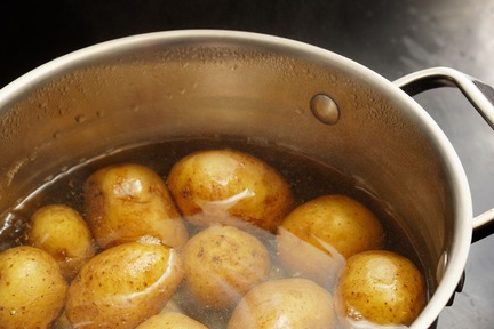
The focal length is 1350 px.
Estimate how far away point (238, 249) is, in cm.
58.9
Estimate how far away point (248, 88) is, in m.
0.631
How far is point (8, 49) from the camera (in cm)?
76.6
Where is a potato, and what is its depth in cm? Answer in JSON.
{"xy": [229, 190], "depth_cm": 61.9}
